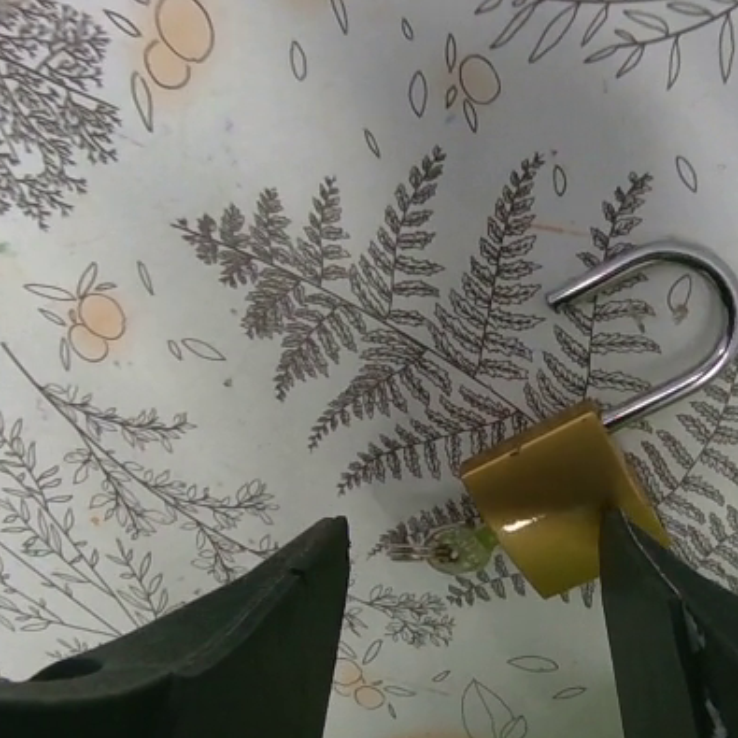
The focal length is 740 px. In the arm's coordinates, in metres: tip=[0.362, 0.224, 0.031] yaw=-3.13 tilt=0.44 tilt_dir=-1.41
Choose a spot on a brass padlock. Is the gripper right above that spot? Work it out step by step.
Brass padlock: pixel (544, 486)
Spot straight below the gripper: (475, 523)
Gap right in the picture ≈ 0.014 m
Gap up in the picture ≈ 0.009 m
Picture right, in the arm's axes = (cos(yaw), sin(yaw)) = (cos(-3.13), sin(-3.13)) = (-1.000, -0.012)
Picture up, in the arm's axes = (-sin(yaw), cos(yaw)) = (0.012, -1.000)
Move = gap right × picture right + gap up × picture up = 0.014 × (-1.000, -0.012) + 0.009 × (0.012, -1.000) = (-0.014, -0.009) m
Target = tip + move = (0.362, 0.224) + (-0.014, -0.009) = (0.348, 0.215) m
Length of the move = √((-0.014)² + (-0.009)²) = 0.017 m
Lined up (within 0.02 m)? 0.017 < 0.02, so yes
